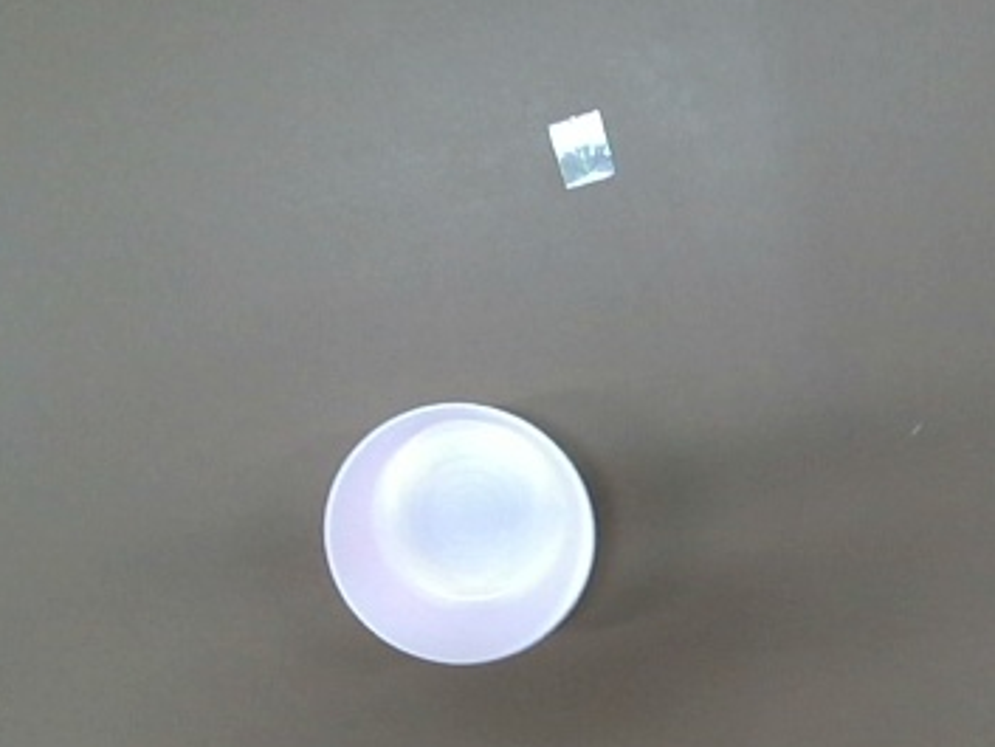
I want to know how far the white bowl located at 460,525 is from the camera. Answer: 517 millimeters
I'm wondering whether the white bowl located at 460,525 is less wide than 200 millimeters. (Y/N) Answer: Y
